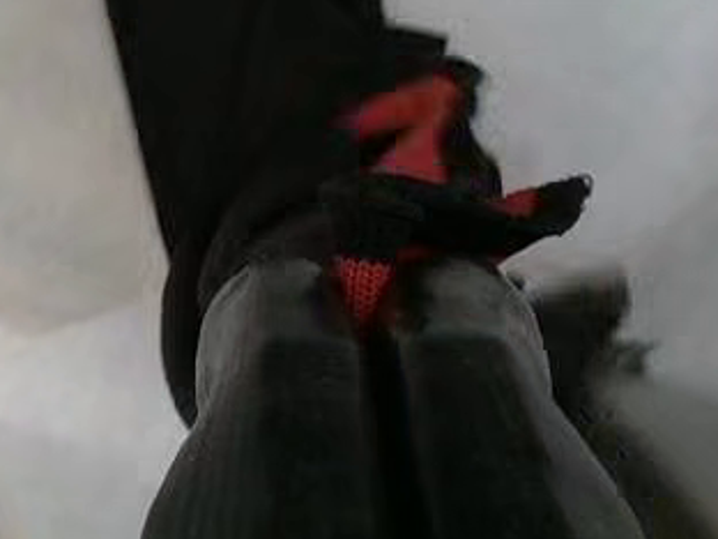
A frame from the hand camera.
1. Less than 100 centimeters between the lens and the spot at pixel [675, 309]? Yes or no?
yes
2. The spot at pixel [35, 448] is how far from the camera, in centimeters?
I'd say 61.8 centimeters.
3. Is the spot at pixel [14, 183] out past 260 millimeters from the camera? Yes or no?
yes
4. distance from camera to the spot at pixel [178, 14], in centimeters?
59.9 centimeters or so.
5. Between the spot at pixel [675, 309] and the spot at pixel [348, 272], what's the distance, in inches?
They're about 23.6 inches apart.
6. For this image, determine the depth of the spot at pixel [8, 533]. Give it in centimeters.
Roughly 62.1 centimeters.
